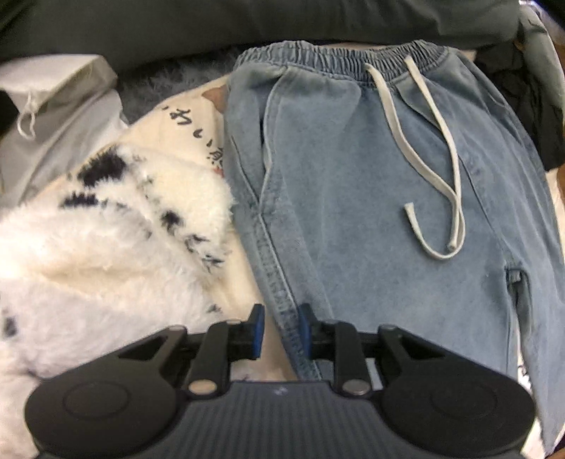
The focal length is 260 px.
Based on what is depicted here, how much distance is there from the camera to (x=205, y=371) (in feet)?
0.216

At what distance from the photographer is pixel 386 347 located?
0.263ft

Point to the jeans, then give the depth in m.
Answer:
[381,197], 0.208 m

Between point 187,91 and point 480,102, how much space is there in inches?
15.92

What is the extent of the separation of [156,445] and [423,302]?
0.211 meters

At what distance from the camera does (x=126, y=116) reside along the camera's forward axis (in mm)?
266

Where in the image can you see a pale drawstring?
(455, 162)

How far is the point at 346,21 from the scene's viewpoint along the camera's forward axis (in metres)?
0.234

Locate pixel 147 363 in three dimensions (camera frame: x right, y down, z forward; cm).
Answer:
(-4.0, 3.6, 6.4)

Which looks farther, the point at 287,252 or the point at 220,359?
the point at 287,252

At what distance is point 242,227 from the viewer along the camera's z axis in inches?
6.47

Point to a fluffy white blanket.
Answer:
[105,240]

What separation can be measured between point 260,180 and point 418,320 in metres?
0.164

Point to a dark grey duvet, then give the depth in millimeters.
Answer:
[211, 25], 200 millimeters

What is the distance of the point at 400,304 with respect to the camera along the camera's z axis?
0.612ft

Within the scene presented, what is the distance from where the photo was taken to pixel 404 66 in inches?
8.97

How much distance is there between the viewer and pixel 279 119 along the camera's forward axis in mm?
189

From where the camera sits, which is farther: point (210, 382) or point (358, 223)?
point (358, 223)

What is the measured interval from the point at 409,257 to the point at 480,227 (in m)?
0.109

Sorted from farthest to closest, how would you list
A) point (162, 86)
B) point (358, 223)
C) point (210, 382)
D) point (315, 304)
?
point (162, 86) → point (358, 223) → point (315, 304) → point (210, 382)

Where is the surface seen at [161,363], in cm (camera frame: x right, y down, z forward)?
(-3.5, 3.6, 6.6)
